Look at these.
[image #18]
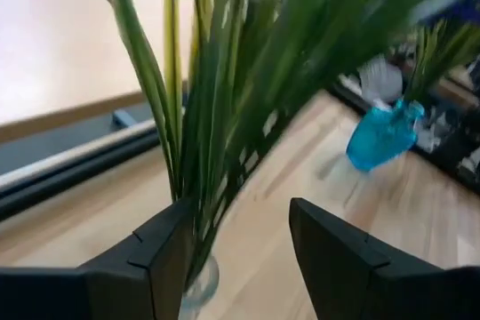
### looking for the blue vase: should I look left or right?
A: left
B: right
B

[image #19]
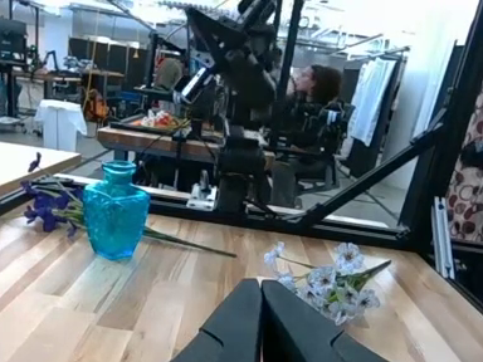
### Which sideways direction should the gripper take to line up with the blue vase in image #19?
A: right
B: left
B

